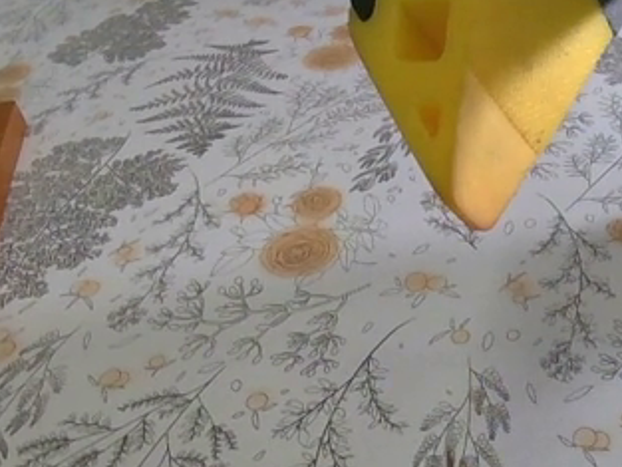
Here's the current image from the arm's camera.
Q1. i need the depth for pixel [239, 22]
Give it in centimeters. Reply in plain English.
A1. In camera coordinates, pixel [239, 22] has a depth of 64 cm.

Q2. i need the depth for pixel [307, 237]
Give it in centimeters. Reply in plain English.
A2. In camera coordinates, pixel [307, 237] has a depth of 40 cm.

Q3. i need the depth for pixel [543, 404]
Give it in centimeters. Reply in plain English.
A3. In camera coordinates, pixel [543, 404] has a depth of 29 cm.

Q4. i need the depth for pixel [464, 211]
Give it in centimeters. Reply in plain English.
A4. In camera coordinates, pixel [464, 211] has a depth of 12 cm.

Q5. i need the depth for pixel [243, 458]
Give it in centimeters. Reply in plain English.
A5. In camera coordinates, pixel [243, 458] has a depth of 30 cm.

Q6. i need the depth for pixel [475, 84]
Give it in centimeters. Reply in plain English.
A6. In camera coordinates, pixel [475, 84] has a depth of 12 cm.

